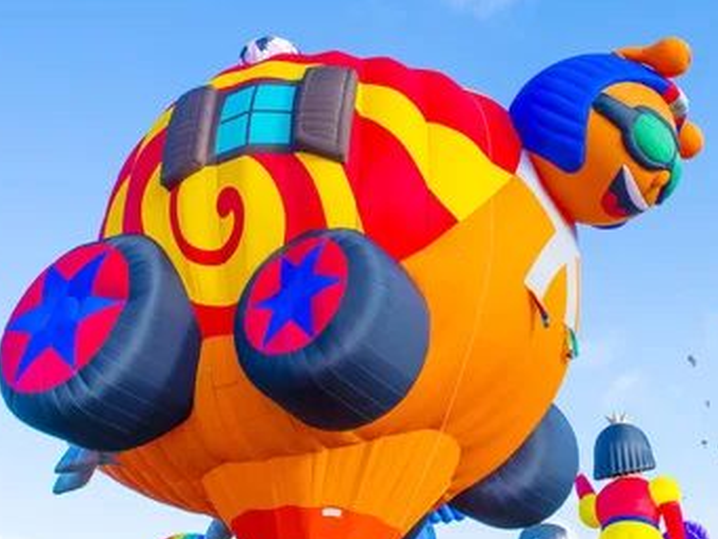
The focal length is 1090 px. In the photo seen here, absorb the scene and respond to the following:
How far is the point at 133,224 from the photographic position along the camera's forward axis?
966 centimetres

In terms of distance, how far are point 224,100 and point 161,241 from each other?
1365 mm

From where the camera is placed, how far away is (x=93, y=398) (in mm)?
8468

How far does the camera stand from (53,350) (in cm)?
870

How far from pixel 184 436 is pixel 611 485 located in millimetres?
7209

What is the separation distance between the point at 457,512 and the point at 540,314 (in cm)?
360

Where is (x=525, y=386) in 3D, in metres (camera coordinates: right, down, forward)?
(1.48, 1.04, 9.64)

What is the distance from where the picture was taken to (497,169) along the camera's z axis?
9.39 metres

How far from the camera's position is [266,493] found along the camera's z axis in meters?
9.12

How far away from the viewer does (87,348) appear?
8.54m

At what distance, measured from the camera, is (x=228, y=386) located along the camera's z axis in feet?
28.9

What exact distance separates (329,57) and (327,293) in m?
3.02

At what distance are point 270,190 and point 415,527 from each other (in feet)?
12.3

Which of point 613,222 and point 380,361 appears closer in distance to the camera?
point 380,361

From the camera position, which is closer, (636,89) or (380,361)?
(380,361)

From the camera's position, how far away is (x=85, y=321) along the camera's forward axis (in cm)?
867

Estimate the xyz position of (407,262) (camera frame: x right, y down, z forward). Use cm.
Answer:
(39, -6, 882)

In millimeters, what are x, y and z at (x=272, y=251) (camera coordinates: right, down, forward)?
(-685, -144, 8843)

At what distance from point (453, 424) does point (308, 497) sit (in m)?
1.38

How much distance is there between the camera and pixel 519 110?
9897 mm
